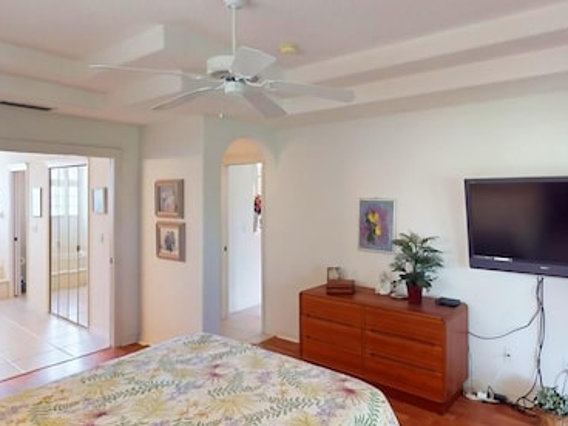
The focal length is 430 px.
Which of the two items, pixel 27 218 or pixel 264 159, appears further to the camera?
pixel 27 218

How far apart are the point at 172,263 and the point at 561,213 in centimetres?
351

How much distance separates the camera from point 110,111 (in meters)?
4.12

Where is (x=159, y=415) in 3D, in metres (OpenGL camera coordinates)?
(-0.47, -0.80, -1.79)

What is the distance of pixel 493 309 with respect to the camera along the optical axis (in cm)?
306

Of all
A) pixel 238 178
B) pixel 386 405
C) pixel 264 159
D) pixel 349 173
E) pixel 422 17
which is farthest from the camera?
pixel 238 178

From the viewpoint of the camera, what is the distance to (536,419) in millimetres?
2693

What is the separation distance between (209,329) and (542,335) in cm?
289

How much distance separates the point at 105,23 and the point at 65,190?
360cm

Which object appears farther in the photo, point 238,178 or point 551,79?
point 238,178

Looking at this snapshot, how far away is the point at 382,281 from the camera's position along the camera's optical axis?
351 cm

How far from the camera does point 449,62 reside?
2640mm

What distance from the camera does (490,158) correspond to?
305 cm

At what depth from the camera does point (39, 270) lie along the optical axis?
20.8ft

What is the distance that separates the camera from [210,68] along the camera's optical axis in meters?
1.99

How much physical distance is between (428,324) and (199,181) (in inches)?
95.4

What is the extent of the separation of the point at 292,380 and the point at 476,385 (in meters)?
1.91

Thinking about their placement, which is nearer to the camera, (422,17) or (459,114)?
(422,17)

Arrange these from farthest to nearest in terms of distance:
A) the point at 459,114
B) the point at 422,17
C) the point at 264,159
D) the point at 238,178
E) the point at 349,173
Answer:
the point at 238,178
the point at 264,159
the point at 349,173
the point at 459,114
the point at 422,17

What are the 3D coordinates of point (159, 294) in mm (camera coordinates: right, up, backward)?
(-1223, -835, -4660)

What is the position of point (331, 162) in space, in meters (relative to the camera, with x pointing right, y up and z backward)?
(0.47, 0.48, -4.17)

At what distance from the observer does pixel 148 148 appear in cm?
479

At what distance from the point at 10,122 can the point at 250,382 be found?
3335mm
